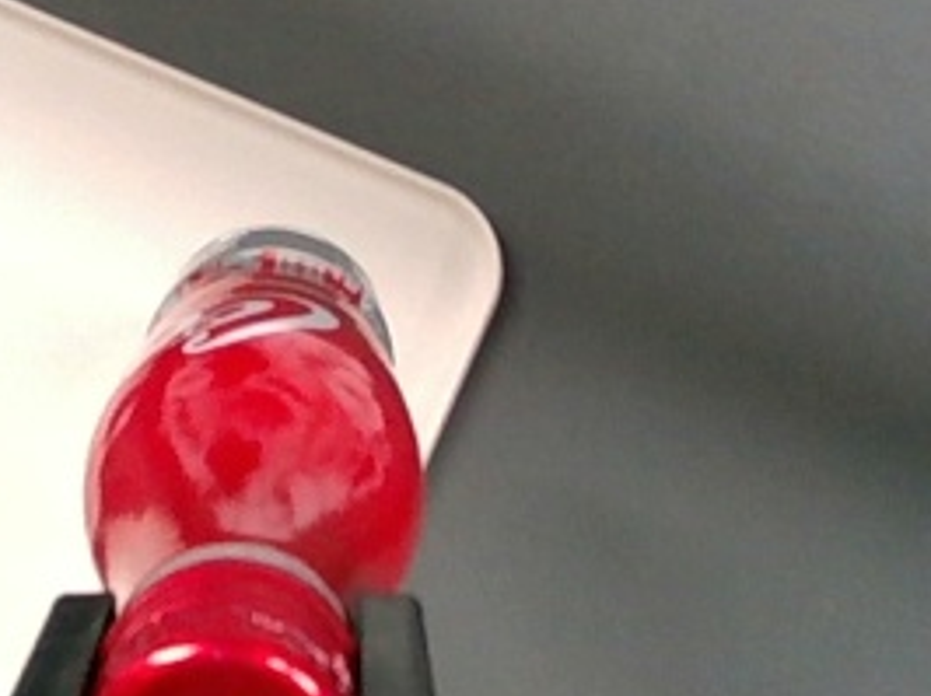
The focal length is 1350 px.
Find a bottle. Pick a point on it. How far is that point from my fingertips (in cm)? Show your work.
Where the fingertips would meet: pixel (218, 671), depth ≈ 15.5 cm
Bottle: pixel (253, 470), depth ≈ 16.5 cm
Ahead = object depth − fingertip depth = 16.5 − 15.5 = 1.0 cm
Right of the fingertips ≈ 0.4 cm
Down from the fingertips ≈ -2.1 cm
Total distance = √(ahead² + right² + down²) = √(1.0² + 0.4² + (-2.1)²) = 2.4 cm
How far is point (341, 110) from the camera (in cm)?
54.9
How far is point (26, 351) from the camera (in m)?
0.543
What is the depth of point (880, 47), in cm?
53.8
